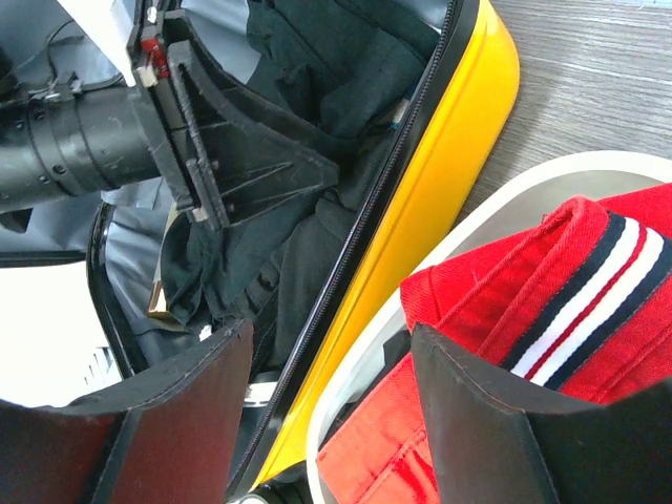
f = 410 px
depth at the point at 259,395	12.8 inches
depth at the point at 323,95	12.4 inches
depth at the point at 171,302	16.0 inches
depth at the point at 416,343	5.4 inches
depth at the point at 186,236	17.7 inches
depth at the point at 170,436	3.0 inches
